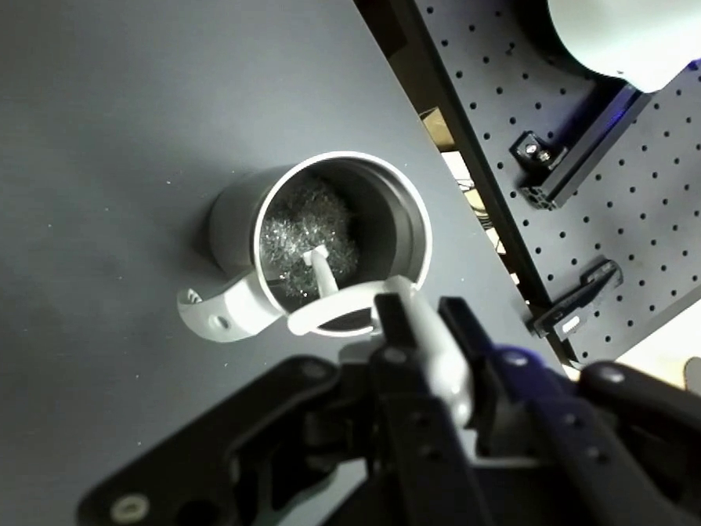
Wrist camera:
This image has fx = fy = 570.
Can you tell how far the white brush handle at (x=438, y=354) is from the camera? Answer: About 13.4 cm.
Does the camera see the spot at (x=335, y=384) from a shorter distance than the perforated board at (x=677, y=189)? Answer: Yes.
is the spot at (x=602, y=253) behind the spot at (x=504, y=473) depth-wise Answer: Yes.
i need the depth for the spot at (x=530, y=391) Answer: About 11.4 cm.
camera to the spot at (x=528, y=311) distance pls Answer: About 56.4 cm.
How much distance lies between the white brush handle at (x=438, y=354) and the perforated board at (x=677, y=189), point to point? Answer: About 57.3 cm.
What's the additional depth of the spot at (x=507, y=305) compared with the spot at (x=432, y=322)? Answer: About 40.8 cm.
